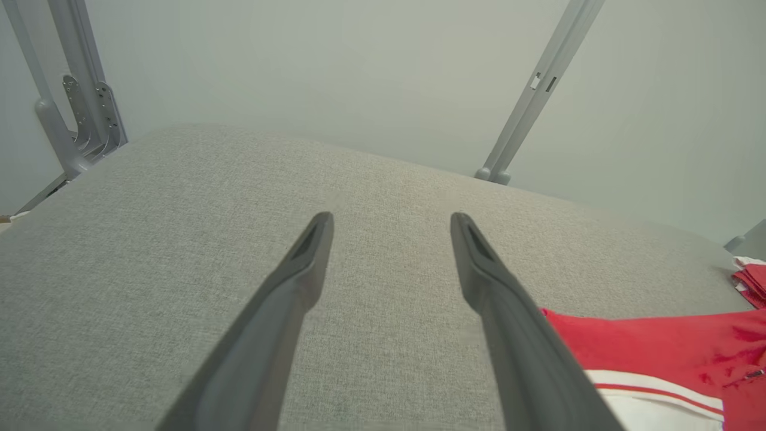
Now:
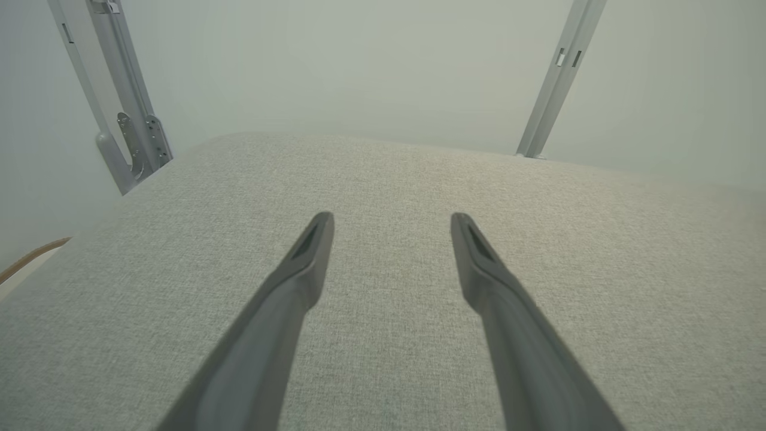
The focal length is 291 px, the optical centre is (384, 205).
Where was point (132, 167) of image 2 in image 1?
[77, 135]
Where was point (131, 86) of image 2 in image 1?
[81, 48]
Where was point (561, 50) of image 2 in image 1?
[537, 74]
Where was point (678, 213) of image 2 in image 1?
[617, 260]
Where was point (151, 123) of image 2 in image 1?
[101, 91]
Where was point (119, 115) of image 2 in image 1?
[66, 78]
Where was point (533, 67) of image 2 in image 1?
[509, 87]
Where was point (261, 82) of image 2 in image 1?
[228, 62]
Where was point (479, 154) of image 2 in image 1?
[443, 177]
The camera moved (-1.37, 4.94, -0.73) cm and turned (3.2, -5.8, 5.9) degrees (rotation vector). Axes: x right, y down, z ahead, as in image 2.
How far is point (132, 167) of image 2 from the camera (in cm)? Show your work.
Same point in image 1: (77, 135)
Lens distortion: too large to triangulate
Estimated depth ≈ 79.3 cm
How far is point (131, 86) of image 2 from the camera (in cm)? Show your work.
Same point in image 1: (81, 48)
Lens distortion: too large to triangulate
Estimated depth ≈ 69.4 cm
